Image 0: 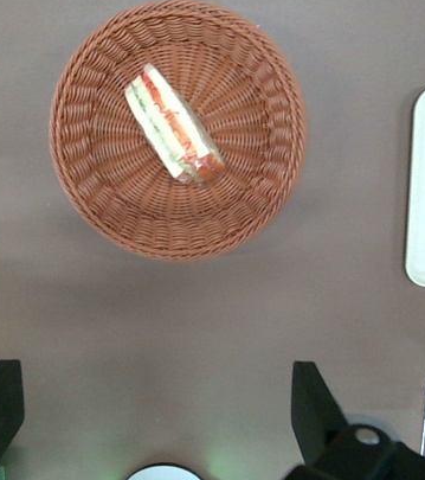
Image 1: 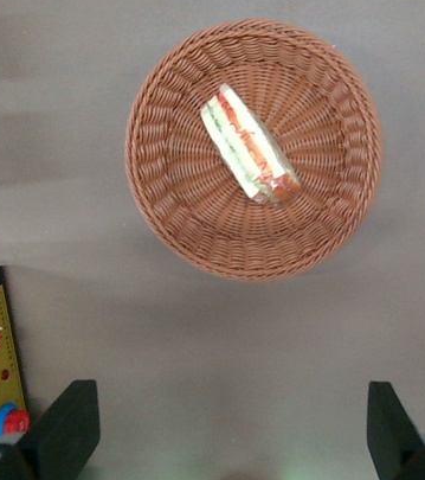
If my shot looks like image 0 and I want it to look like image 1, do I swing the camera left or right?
left
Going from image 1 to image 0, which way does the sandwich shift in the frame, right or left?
left
